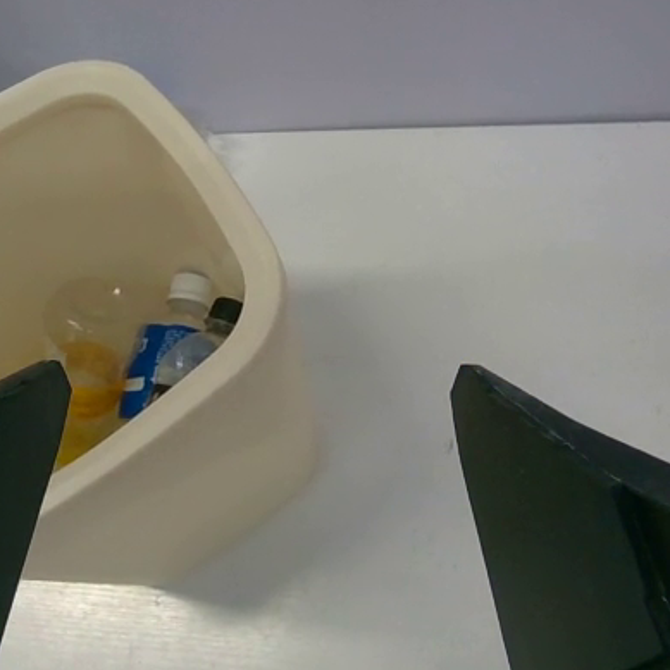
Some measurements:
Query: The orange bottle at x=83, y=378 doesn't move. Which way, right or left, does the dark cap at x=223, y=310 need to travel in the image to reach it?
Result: left
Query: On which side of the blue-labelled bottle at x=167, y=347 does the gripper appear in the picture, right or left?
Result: right
